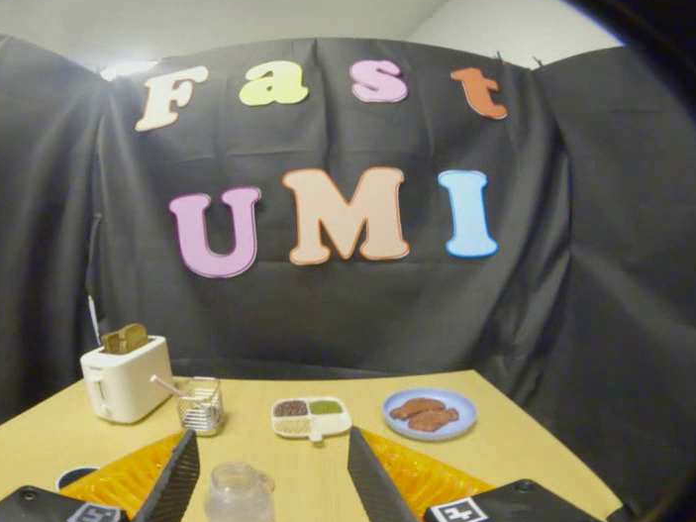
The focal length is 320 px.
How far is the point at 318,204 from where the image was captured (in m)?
0.939

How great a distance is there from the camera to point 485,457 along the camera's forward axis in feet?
1.362

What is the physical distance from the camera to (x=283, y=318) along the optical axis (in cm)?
93.6

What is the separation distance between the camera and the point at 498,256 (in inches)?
35.93

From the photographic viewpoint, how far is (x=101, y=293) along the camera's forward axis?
3.101ft

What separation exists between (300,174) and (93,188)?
0.799 meters

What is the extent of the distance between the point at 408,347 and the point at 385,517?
0.869 m

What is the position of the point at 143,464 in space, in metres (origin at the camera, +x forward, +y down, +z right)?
(0.079, 0.085, -0.073)

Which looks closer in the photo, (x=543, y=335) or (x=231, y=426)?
(x=231, y=426)

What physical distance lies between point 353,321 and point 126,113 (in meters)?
1.237

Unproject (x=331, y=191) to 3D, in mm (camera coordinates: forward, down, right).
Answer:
(939, -235, -43)

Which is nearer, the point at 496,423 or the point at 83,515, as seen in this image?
the point at 83,515

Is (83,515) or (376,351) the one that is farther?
(376,351)

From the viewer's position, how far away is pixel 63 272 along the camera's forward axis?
81.8 cm

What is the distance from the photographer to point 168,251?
3.132 ft

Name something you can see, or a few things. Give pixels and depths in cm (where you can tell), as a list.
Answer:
- plate [431,434]: 47.4 cm
- bottle [242,517]: 15.4 cm
- toaster [125,378]: 47.4 cm
- divided dish [311,417]: 55.2 cm
- cup [74,476]
- wire basket [201,405]

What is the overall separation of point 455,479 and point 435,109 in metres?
1.124

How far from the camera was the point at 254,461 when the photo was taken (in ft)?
1.343
